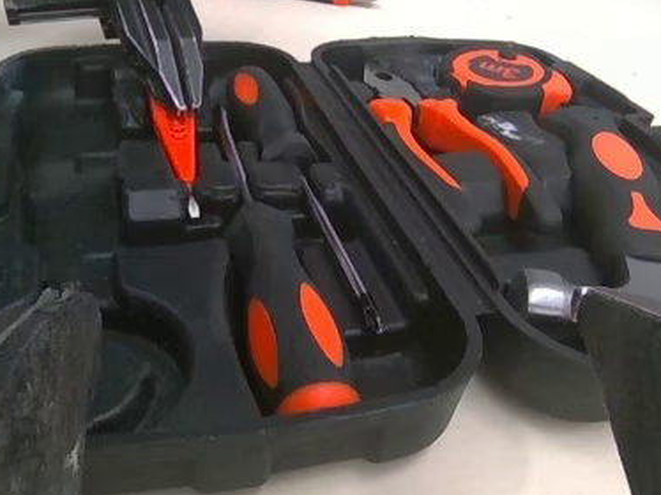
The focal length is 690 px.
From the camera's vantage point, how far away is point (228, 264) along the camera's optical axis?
21.9cm

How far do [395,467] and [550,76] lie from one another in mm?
240

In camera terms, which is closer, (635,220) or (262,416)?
(262,416)

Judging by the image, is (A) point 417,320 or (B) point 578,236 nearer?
(A) point 417,320

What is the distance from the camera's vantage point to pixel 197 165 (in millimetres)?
271

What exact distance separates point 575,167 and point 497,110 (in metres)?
0.065

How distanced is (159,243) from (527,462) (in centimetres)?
13.9

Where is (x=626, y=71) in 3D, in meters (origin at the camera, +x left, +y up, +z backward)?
(-0.200, 0.120, -0.479)

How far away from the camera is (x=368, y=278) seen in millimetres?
233

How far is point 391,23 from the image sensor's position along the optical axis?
1.681 feet

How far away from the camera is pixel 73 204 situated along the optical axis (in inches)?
10.06

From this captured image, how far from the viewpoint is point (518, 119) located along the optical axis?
1.074 ft

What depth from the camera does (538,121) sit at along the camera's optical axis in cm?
33.2

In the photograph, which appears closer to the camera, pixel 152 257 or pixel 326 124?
pixel 152 257

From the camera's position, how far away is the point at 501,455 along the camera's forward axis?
0.200m

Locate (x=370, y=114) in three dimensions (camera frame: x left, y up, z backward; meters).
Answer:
(-0.016, 0.057, -0.298)

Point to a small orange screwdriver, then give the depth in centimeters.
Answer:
(175, 149), 27.5 centimeters

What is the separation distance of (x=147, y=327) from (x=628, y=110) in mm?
261
